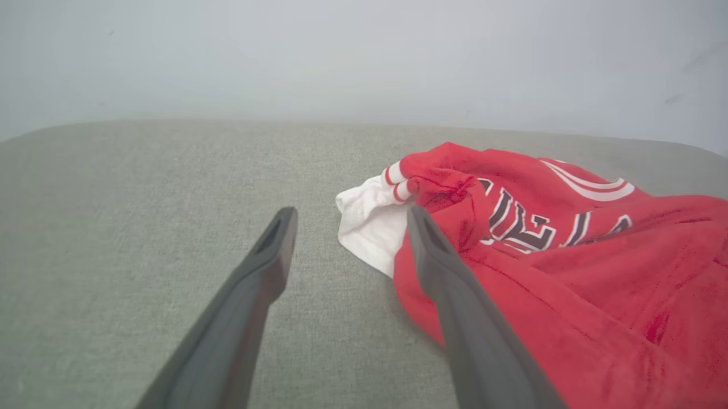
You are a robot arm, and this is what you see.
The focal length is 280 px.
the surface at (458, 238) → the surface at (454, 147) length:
3 in
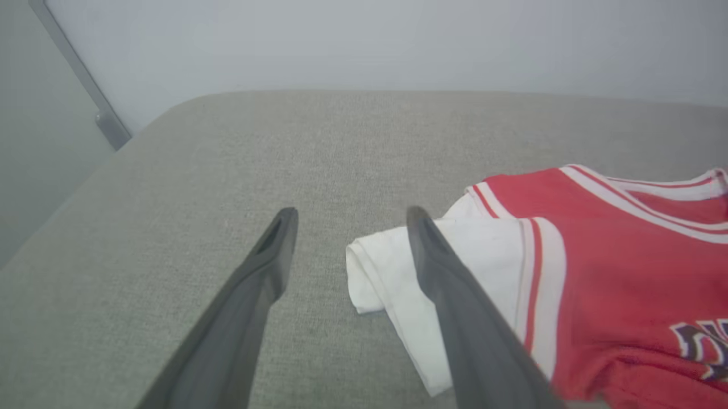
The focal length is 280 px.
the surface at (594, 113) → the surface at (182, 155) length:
18 in
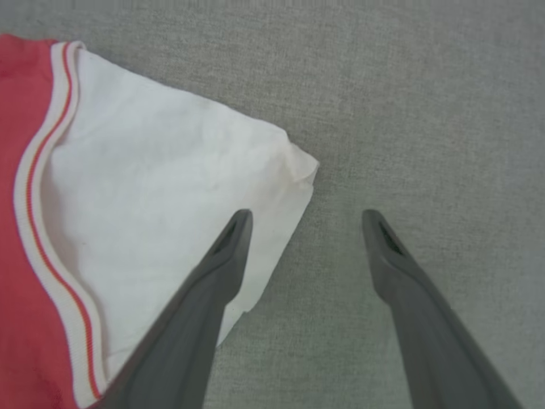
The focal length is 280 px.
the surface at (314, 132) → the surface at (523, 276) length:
6 in
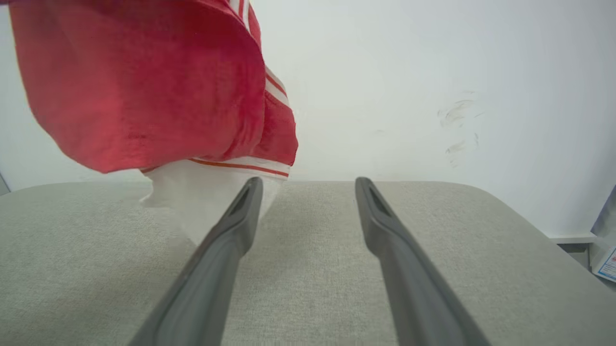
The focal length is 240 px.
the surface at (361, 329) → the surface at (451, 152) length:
22 in
